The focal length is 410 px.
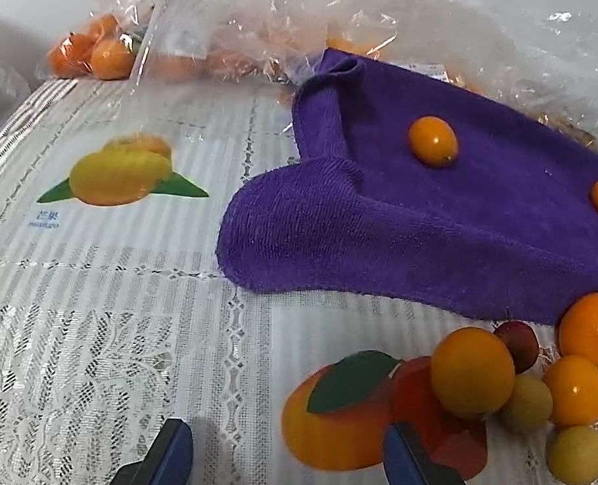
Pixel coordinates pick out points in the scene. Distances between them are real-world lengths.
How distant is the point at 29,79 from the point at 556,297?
55.5cm

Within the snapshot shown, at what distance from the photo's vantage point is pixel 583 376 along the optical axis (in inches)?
5.26

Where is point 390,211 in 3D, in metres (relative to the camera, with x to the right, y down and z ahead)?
(0.035, -0.013, 0.155)

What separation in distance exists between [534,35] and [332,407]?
1.364ft

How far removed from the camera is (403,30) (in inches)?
12.34

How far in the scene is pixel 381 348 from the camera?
0.154m

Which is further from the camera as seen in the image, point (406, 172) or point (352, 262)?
point (406, 172)

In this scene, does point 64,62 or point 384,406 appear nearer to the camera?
point 384,406

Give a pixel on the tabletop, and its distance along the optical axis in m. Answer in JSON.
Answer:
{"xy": [45, 328], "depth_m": 0.130}

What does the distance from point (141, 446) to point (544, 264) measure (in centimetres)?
18.2

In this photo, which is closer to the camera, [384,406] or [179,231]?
[384,406]

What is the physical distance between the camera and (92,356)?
127 mm

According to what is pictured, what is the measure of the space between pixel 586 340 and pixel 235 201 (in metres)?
0.171

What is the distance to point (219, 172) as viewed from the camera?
21.3 centimetres

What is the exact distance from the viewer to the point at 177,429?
100 millimetres

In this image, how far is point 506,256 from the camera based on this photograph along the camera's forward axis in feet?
0.528

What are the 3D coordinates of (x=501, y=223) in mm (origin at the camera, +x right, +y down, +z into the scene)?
(126, -17, 232)

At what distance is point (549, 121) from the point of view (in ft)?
1.131
